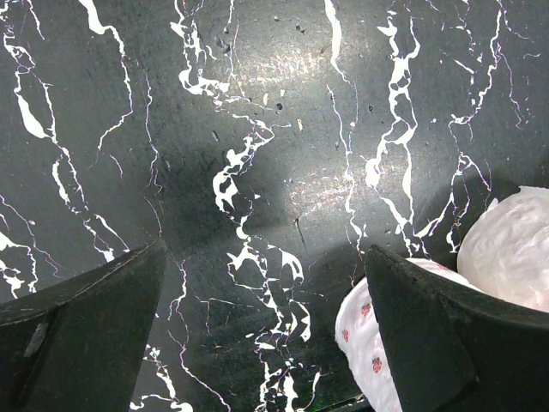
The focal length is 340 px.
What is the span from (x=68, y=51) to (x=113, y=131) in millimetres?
52

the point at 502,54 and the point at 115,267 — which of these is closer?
the point at 115,267

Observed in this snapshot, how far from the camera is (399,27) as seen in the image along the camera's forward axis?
8.71 inches

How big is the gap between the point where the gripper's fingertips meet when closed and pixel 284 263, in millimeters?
103

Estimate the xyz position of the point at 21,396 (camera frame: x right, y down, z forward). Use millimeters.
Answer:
(-50, 38, 68)

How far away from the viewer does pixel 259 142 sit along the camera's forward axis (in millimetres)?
226

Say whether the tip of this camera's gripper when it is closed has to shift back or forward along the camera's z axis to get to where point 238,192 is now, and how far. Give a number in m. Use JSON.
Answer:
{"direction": "forward", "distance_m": 0.083}

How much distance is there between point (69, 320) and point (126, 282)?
0.03 metres

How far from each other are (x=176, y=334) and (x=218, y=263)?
64 mm

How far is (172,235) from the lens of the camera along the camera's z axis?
0.23m

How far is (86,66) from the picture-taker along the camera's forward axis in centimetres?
20.1

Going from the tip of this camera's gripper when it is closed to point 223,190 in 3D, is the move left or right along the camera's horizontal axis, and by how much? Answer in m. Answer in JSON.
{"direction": "left", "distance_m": 0.029}

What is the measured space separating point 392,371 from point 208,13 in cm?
21.3

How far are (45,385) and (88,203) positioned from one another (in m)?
0.17

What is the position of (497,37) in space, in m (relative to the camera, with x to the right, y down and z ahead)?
(0.160, -0.119, 0.232)

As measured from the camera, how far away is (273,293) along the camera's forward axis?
0.830ft

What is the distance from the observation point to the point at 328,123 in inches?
9.04

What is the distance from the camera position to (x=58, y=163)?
0.21 metres

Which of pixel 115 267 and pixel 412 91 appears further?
pixel 412 91

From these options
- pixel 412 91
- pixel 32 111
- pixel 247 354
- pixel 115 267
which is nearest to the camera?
pixel 115 267

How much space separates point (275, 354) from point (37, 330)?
22.4 centimetres

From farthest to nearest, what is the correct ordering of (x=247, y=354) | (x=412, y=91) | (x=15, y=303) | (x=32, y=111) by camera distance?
(x=247, y=354)
(x=412, y=91)
(x=32, y=111)
(x=15, y=303)

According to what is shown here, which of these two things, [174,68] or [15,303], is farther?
[174,68]

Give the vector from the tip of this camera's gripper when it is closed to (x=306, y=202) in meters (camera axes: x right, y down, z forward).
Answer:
(0.029, -0.023, 0.091)

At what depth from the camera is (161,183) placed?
223 millimetres

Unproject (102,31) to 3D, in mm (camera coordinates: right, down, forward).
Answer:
(-99, -106, 198)

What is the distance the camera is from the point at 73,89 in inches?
8.01
